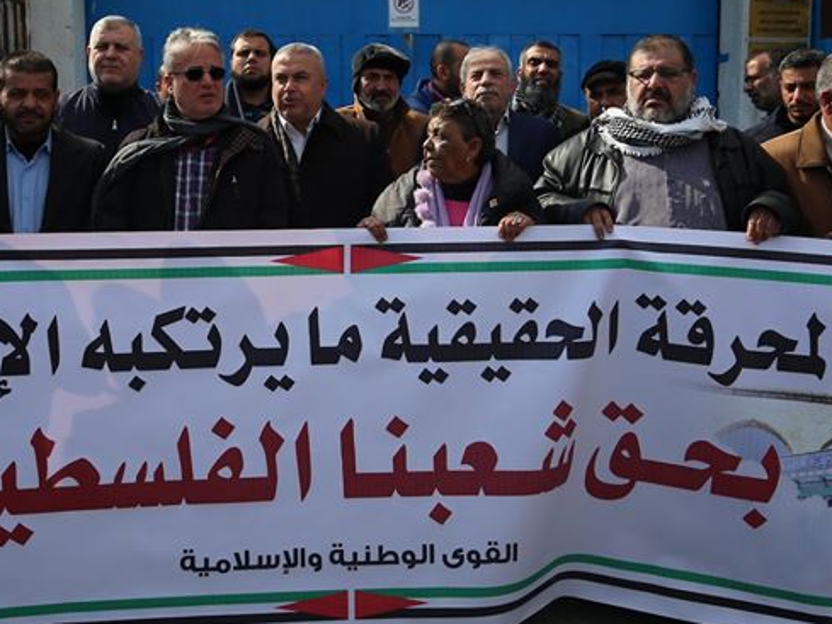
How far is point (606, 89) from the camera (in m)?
5.227
